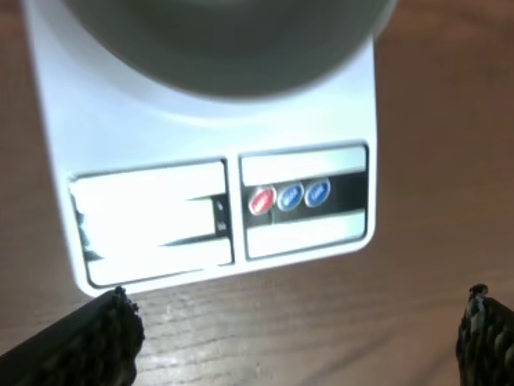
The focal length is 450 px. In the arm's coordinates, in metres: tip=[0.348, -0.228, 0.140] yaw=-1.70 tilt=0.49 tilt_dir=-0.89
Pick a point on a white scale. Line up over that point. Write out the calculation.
White scale: at (214, 188)
Going straight down, the gripper lands at: (209, 208)
Gap right in the picture ≈ 0.003 m
Gap up in the picture ≈ 0.009 m
Picture right, in the arm's axes = (cos(yaw), sin(yaw)) = (cos(-1.70), sin(-1.70)) = (-0.129, -0.992)
Picture up, in the arm's axes = (-sin(yaw), cos(yaw)) = (0.992, -0.129)
Move = gap right × picture right + gap up × picture up = 0.003 × (-0.129, -0.992) + 0.009 × (0.992, -0.129) = (0.009, -0.004) m
New position = tip + move = (0.348, -0.228) + (0.009, -0.004) = (0.357, -0.232) m
Length of the move = √(0.009² + (-0.004)²) = 0.010 m
Lined up before moving (within 0.02 m)? 0.010 < 0.02, so yes
